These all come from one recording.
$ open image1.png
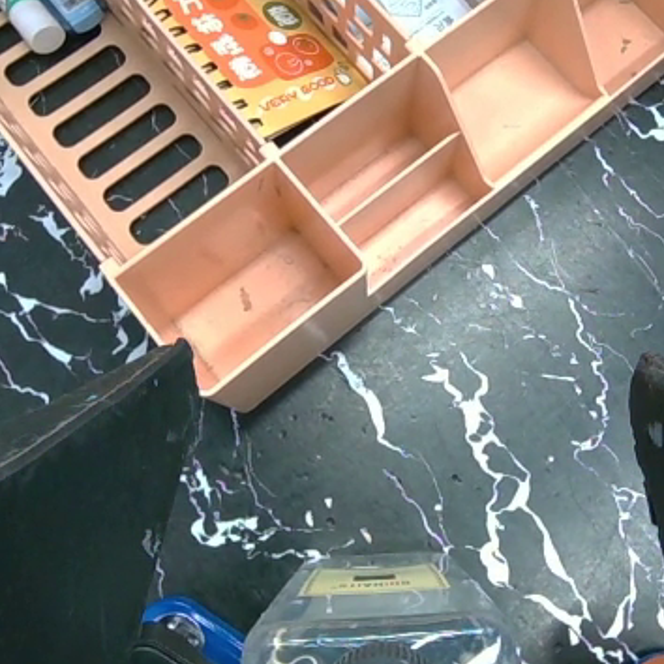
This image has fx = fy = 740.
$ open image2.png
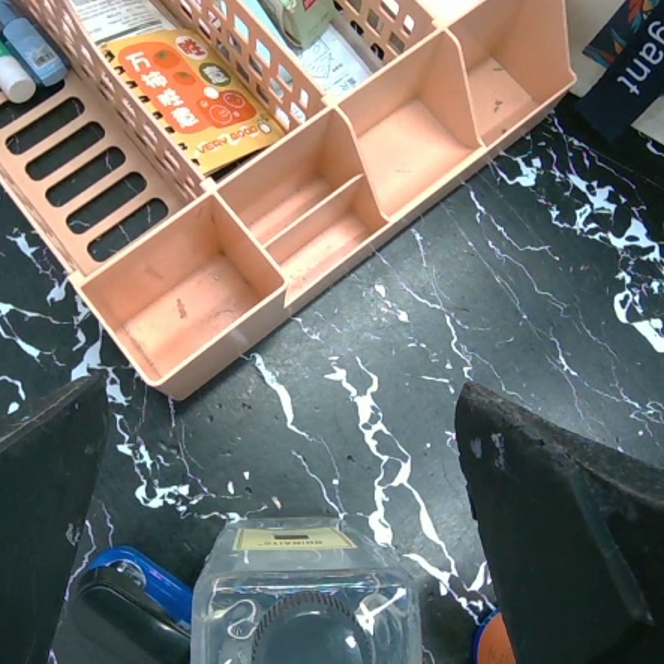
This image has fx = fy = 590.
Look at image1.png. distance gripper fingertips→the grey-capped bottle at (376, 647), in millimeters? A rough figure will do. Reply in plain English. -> I estimate 83 millimeters.
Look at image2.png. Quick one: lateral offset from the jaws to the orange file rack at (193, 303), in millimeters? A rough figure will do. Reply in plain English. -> Best guess: 58 millimeters left.
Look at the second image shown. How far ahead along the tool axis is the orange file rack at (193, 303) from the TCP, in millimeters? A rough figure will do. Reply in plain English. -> Looks like 163 millimeters.
